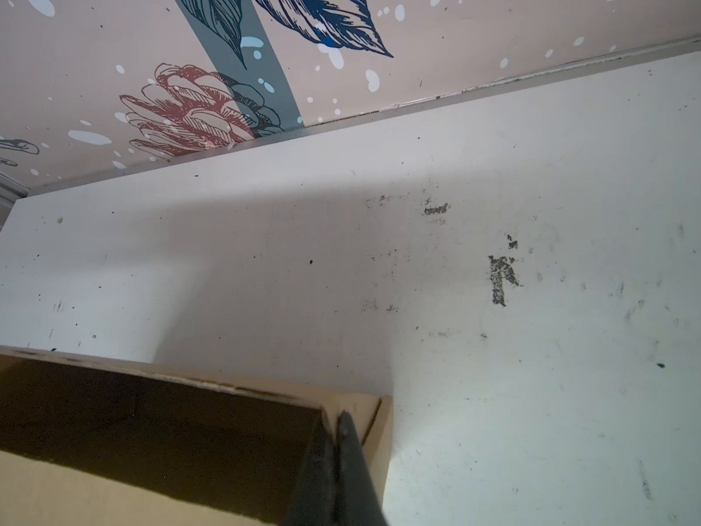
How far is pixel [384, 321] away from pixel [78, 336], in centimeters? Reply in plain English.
Measured point to point, pixel [384, 321] and pixel [78, 336] are 41.5 centimeters apart.
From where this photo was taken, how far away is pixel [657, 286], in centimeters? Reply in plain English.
Pixel [657, 286] sits 26.0 centimeters from the camera.
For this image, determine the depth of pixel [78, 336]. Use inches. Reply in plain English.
From the viewpoint of this photo, pixel [78, 336] is 15.1 inches away.
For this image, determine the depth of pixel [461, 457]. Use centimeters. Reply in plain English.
The distance between the lens and pixel [461, 457] is 24.7 centimeters.
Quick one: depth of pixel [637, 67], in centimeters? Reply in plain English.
The depth of pixel [637, 67] is 33.8 centimeters.
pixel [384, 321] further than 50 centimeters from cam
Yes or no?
No
